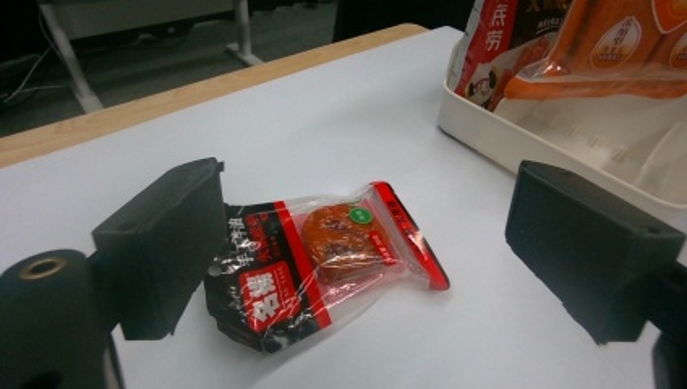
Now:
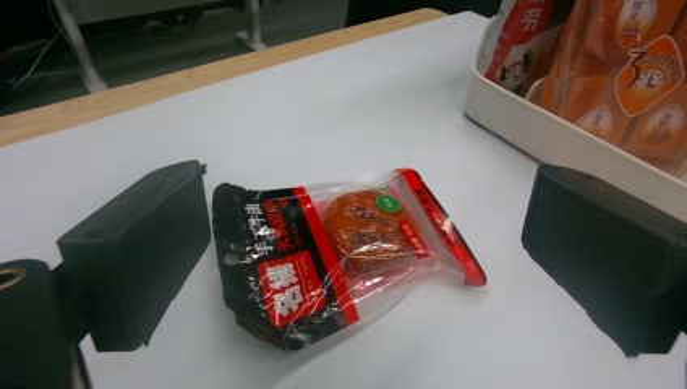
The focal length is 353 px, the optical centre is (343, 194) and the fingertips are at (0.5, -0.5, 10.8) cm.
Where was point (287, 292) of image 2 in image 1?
[265, 299]
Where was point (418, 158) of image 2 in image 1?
[393, 170]
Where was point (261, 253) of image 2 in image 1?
[242, 264]
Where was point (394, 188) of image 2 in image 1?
[367, 201]
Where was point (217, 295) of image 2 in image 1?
[201, 304]
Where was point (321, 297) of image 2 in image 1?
[296, 303]
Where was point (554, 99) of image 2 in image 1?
[520, 114]
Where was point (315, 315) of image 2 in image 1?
[290, 320]
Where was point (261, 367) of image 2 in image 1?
[241, 368]
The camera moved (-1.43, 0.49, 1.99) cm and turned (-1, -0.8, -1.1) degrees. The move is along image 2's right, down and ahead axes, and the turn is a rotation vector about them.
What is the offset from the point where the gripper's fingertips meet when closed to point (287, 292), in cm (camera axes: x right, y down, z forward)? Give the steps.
Same point in image 1: (265, 299)
Lens distortion: small
Without the rotation = (265, 299) rotated by (1, 0.8, 1.1) degrees = (269, 291)
Disparity in x = 269 - 287 = -18 px
Pixels from centre = 269 - 343 = -74 px
Depth = (focal length × move right - pixels from centre × move ahead) / disparity = (353 × (-1.43) - (-74) × 1.99) / (-18) = (-504.79 - (-147.26)) / (-18) = -357.53 / (-18) = 19.9 cm
Right of the camera = (x - centre x) × depth / focal length = (287 - 343) × 19.9 / 353 = -3.2 cm
Down from the camera = (y - centre y) × depth / focal length = (292 - 194) × 19.9 / 353 = 5.5 cm
Offset = (right, down, depth) - fingertips = (-3.2, 5.5, 19.9) - (0.5, -0.5, 10.8) = (-3.7, 6.0, 9.1) cm
Would the fingertips close on that exact spot? no
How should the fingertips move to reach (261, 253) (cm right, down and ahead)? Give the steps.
Same point in image 1: (242, 264)
Lens distortion: small
Without the rotation = (242, 264) rotated by (1, 0.8, 1.1) degrees = (246, 255)
Disparity in x = 246 - 261 = -15 px
Pixels from centre = 246 - 343 = -97 px
Depth = (focal length × move right - pixels from centre × move ahead) / disparity = (353 × (-1.43) - (-97) × 1.99) / (-15) = (-504.79 - (-193.03)) / (-15) = -311.76 / (-15) = 20.8 cm
Right of the camera = (x - centre x) × depth / focal length = (261 - 343) × 20.8 / 353 = -4.8 cm
Down from the camera = (y - centre y) × depth / focal length = (253 - 194) × 20.8 / 353 = 3.5 cm
Offset = (right, down, depth) - fingertips = (-4.8, 3.5, 20.8) - (0.5, -0.5, 10.8) = (-5.3, 4.0, 10.0) cm
Would the fingertips close on that exact spot? no
